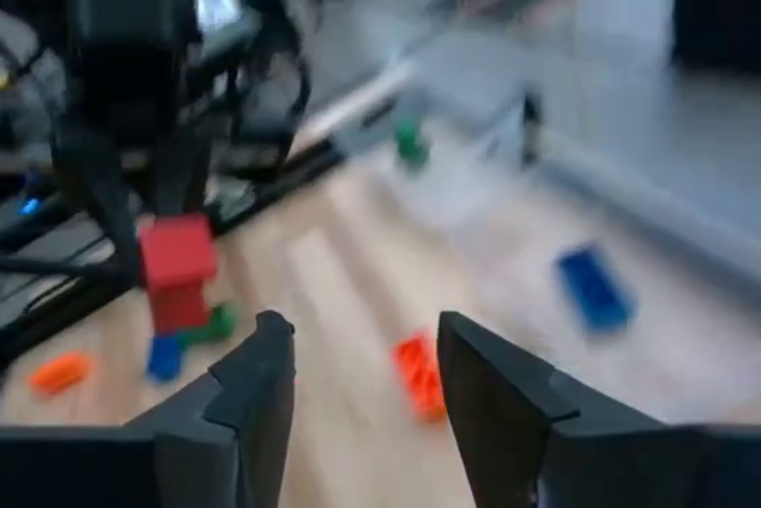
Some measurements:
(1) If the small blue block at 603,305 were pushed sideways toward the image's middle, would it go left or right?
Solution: Left
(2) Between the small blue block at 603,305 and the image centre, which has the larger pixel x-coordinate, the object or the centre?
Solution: The object
